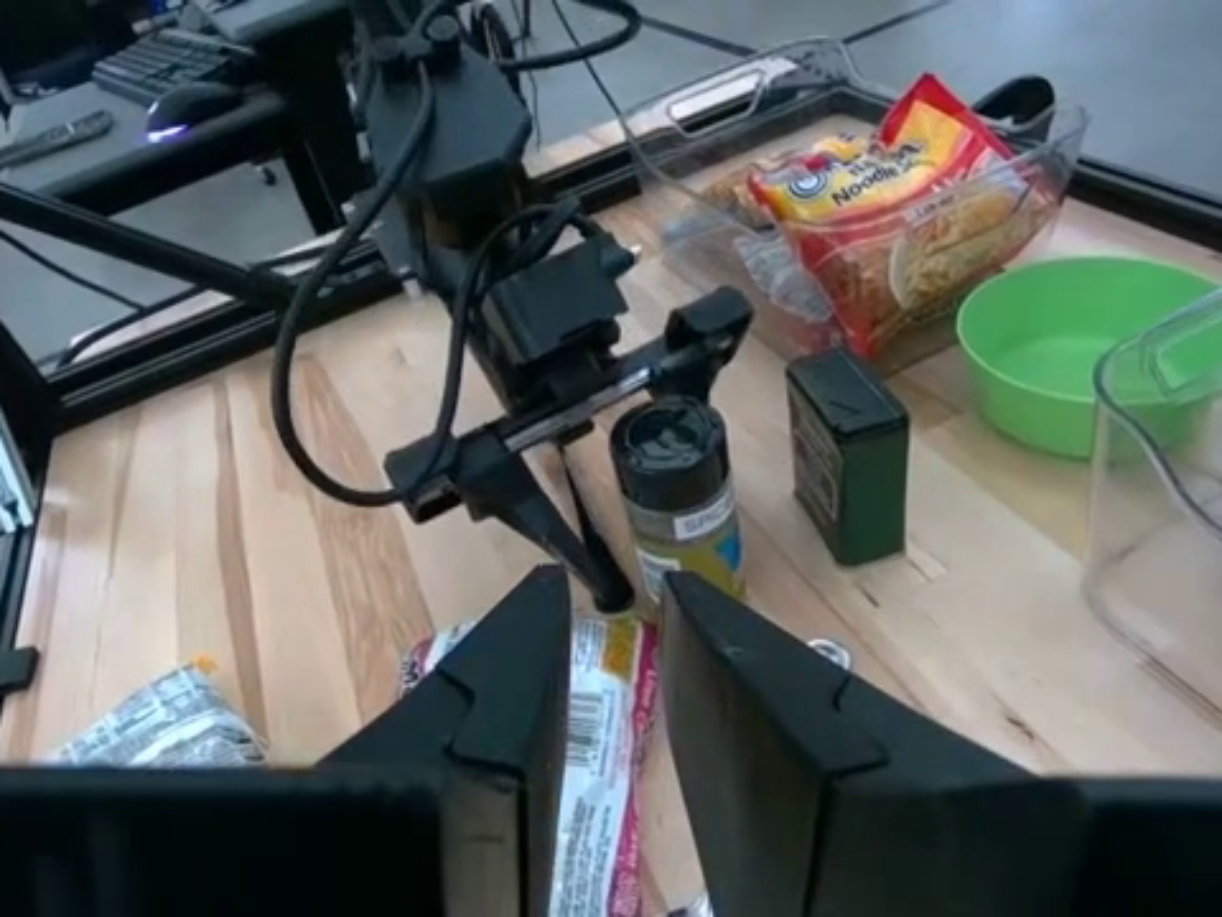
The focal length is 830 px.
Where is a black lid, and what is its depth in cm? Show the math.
Pixel: (673, 467)
Endpoints: (663, 397), (676, 511)
Size in pixels = sqrt((676 - 663)^2 + (511 - 397)^2) = 115 px
True size: about 4.4 cm
Distance from the camera = focal length * true size / size in pixels = 830 * 4.4 / 115 = 31.8 cm
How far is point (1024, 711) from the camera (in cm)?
30.7
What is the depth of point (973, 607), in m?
0.344
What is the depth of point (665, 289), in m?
0.589
